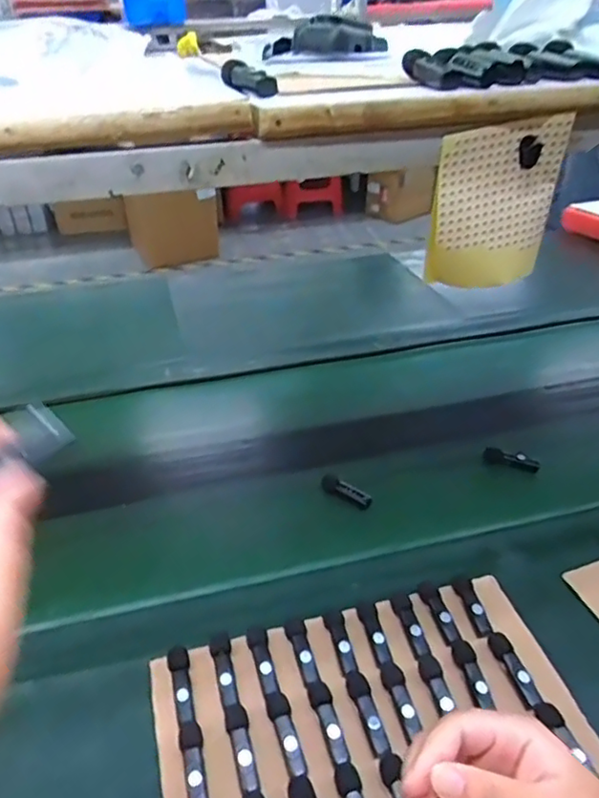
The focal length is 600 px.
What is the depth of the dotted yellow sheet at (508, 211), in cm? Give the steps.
Edge pixels: (510, 122), (481, 288)
Actual size across the line of sight ≈ 12.8 cm
Size in pixels = sqrt((510 - 481)^2 + (288 - 122)^2) = 169 px
Distance = focal length * actual size / size in pixels = 600 * 12.8 / 169 = 45.4 cm
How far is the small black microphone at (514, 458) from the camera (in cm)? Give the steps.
Edge pixels: (482, 453), (540, 465)
Actual size across the line of sight ≈ 7.7 cm
Size in pixels = sqrt((540 - 482)^2 + (465 - 453)^2) = 59 px
Distance = focal length * actual size / size in pixels = 600 * 7.7 / 59 = 78.3 cm
